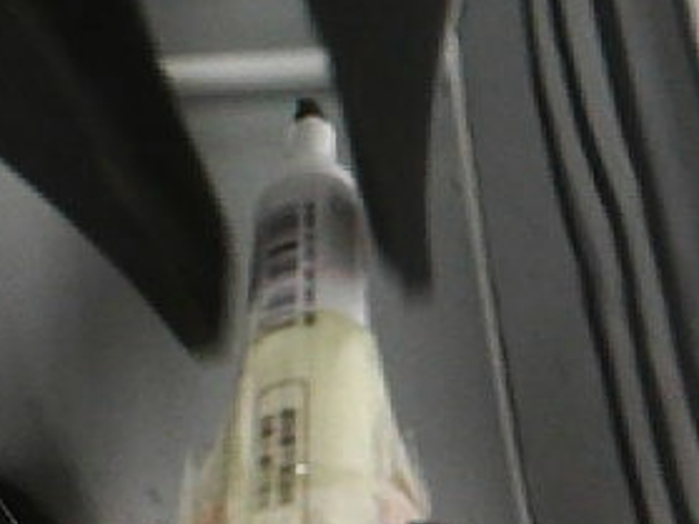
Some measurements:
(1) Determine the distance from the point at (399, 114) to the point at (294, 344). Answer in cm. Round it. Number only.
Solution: 3
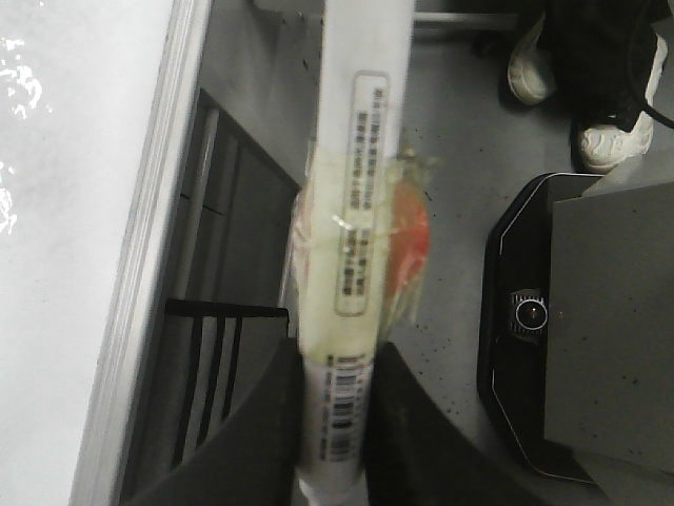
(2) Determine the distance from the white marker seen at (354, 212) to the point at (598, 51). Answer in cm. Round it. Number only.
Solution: 94
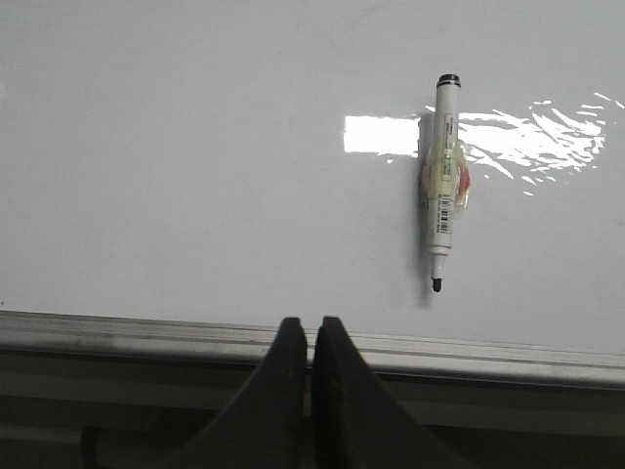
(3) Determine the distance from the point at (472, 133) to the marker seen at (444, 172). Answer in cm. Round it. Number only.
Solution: 5
